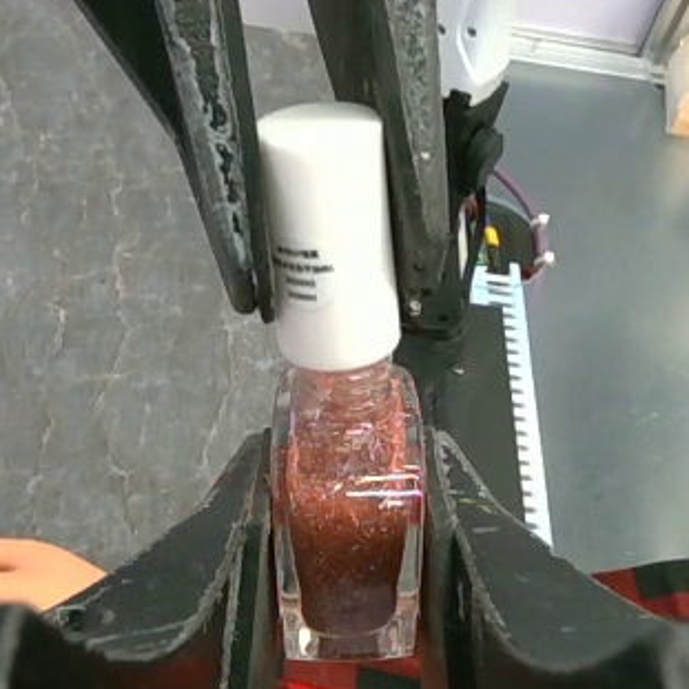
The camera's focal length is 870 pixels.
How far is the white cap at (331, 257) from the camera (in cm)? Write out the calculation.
Actual size ≈ 3.2 cm
Edges: (319, 106), (341, 368)
Size in pixels = √((341 − 319)² + (368 − 106)²) = 263 px
Distance = focal length × actual size / size in pixels = 870 × 3.2 / 263 = 10.6 cm
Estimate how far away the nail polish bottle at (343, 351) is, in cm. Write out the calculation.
Actual size ≈ 7.4 cm
Edges: (335, 104), (353, 660)
Size in pixels = √((353 − 335)² + (660 − 104)²) = 556 px
Distance = focal length × actual size / size in pixels = 870 × 7.4 / 556 = 11.6 cm
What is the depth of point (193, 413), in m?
0.527
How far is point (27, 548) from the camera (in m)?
0.435
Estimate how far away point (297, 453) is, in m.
0.112
